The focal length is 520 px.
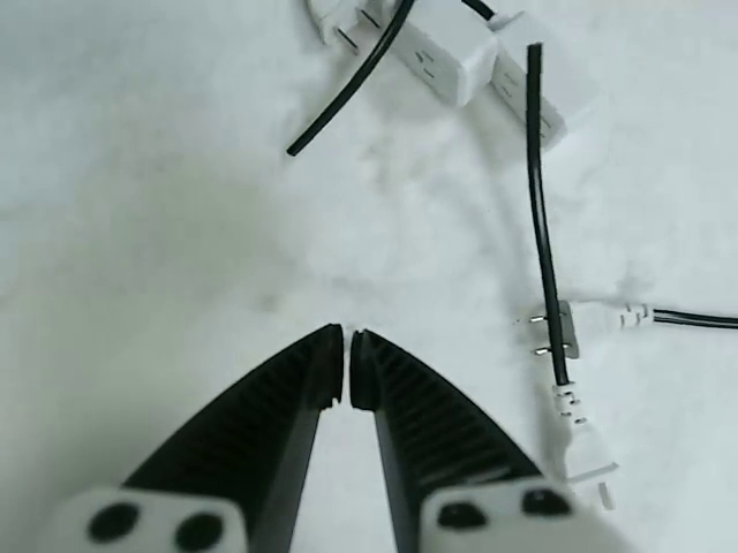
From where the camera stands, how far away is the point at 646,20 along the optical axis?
0.233 m

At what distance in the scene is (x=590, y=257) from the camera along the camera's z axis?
21.8cm

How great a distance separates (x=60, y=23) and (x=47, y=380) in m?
0.157

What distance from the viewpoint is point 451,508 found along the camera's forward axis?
0.247 feet

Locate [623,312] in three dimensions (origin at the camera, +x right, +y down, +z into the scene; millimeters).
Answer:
(106, 18, 214)

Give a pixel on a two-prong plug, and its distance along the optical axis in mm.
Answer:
(569, 328), 210 mm

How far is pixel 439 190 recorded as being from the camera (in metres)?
0.222

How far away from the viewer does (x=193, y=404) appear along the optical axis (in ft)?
0.689

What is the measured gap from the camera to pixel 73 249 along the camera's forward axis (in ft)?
0.715

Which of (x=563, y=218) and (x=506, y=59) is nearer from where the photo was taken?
(x=506, y=59)

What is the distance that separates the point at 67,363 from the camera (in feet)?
0.694

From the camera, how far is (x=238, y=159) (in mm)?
224

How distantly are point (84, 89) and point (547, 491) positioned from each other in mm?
239

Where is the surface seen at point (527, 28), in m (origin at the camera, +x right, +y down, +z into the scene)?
(0.062, -0.091, 0.199)

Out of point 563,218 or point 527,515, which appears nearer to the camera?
point 527,515

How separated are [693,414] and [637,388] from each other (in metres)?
0.024

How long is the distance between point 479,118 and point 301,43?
8.4cm

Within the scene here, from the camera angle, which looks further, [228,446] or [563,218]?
[563,218]
